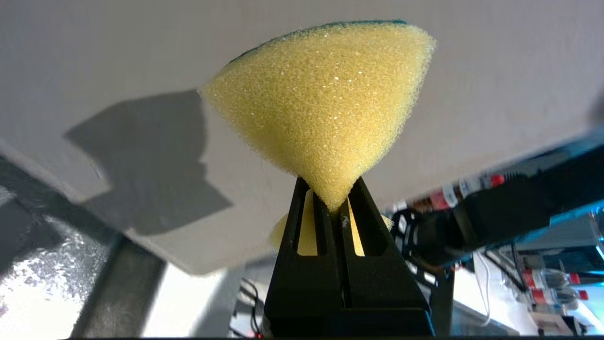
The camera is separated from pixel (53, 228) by 44.0 centimetres.
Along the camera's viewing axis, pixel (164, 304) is 32.9 centimetres out.
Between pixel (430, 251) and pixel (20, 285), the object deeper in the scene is pixel (430, 251).
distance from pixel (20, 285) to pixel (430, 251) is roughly 61.5 centimetres
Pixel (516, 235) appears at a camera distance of 43.1 centimetres.
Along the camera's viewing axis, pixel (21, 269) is 40.8 centimetres out.
